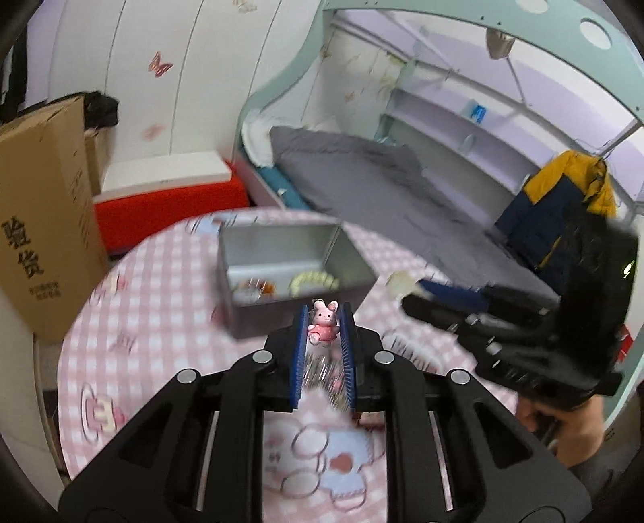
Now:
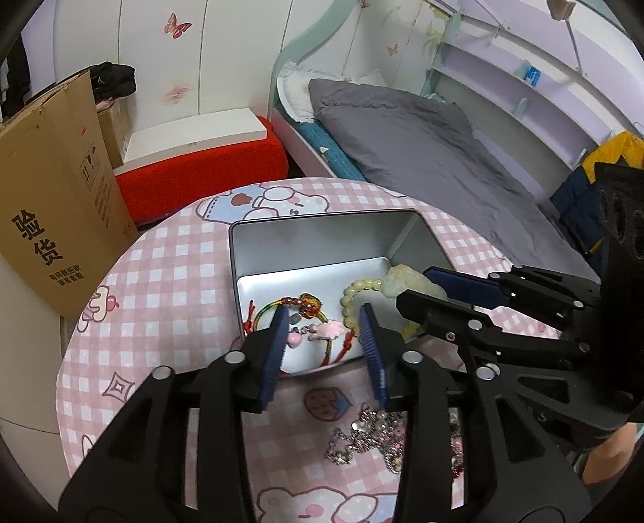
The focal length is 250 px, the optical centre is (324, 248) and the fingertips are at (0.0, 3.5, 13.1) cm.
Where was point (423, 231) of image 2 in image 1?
[344, 241]
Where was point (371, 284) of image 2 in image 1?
[311, 276]
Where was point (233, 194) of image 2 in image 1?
[212, 217]
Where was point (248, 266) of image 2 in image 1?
[229, 260]
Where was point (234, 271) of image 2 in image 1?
[224, 263]
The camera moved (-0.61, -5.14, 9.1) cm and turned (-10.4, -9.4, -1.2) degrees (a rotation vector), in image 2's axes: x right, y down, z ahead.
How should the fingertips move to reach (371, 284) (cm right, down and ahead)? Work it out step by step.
Same point in image 1: (311, 276)
Lens distortion: small
Without the rotation = (311, 276) rotated by (10.4, 9.4, 1.2) degrees = (352, 231)
Parallax in y = 231 − 284 = -53 px
Pixels from centre = 231 − 248 = -17 px
Depth = (focal length × move down − pixels from centre × move ahead) / parallax = (250 × (-5.14) − (-17) × 9.1) / (-53) = (-1285 − (-154.7)) / (-53) = -1130.3 / (-53) = 21.3 cm
Right of the camera = (x − centre x) × depth / focal length = (371 − 324) × 21.3 / 250 = 4.0 cm
Down from the camera = (y − centre y) × depth / focal length = (284 − 248) × 21.3 / 250 = 3.1 cm
Offset = (right, down, depth) − fingertips = (4.0, 3.1, 21.3) − (0.0, 3.5, 13.1) = (4.0, -0.4, 8.2) cm
Between the fingers? no
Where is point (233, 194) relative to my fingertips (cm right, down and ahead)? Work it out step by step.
Same point in image 1: (212, 217)
Lens distortion: too large to triangulate
Depth by eye ≈ 24.7 cm
Right of the camera ≈ -9.5 cm
Down from the camera ≈ -5.7 cm
Offset = (right, down, depth) − fingertips = (-9.5, -5.7, 24.7) − (0.0, 3.5, 13.1) = (-9.5, -9.2, 11.6) cm
Between the fingers? no
